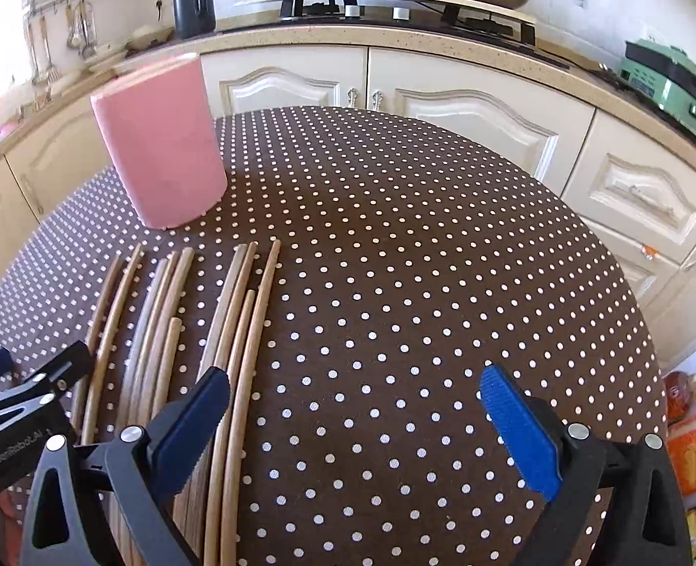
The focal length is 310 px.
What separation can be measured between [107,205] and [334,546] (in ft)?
1.03

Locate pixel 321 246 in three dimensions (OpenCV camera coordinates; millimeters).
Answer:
(-16, -22, 186)

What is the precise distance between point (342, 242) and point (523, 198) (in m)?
0.16

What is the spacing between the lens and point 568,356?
0.14 metres

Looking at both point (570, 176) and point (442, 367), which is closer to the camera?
point (442, 367)

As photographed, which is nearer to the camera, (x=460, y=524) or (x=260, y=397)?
(x=460, y=524)

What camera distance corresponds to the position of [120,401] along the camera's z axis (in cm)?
11.9

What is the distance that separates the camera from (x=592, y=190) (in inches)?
17.43

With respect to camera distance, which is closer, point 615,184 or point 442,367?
point 442,367

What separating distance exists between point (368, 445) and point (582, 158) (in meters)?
0.58

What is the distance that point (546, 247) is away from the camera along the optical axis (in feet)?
0.62

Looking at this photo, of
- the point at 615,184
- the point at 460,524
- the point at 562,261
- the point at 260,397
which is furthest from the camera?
the point at 615,184

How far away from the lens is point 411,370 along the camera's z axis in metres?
0.14

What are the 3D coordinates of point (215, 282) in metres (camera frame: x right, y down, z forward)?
(-0.076, 0.000, 0.169)

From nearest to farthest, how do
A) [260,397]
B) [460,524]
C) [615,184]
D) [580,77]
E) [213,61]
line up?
[460,524], [260,397], [580,77], [615,184], [213,61]

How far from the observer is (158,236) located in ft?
0.64

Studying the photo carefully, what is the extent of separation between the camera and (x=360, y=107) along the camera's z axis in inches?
20.60

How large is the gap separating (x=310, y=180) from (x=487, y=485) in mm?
226

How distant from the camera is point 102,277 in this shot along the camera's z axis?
6.74 inches

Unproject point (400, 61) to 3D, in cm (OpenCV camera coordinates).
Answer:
(8.6, -37.3, 42.5)

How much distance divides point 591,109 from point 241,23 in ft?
3.65

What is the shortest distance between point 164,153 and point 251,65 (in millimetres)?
515

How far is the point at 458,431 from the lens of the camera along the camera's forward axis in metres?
0.12
